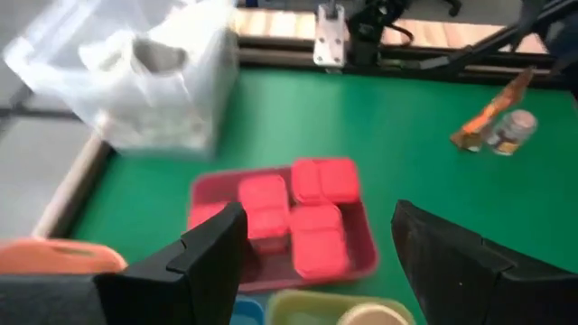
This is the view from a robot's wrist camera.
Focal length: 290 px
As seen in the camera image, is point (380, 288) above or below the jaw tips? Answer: below
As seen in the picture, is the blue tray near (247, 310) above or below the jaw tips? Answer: below
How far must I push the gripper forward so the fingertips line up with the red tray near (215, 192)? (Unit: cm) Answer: 19.4 centimetres
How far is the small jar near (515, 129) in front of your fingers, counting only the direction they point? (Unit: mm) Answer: 290 millimetres
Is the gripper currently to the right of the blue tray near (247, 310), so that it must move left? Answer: yes
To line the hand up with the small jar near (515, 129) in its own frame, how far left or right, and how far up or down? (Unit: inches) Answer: right: 11.5 inches, down: 1.2 inches
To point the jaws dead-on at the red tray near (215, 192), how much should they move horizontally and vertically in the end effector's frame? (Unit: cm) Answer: left: 9.4 centimetres, down: 8.1 centimetres
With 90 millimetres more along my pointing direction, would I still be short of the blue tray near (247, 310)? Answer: yes
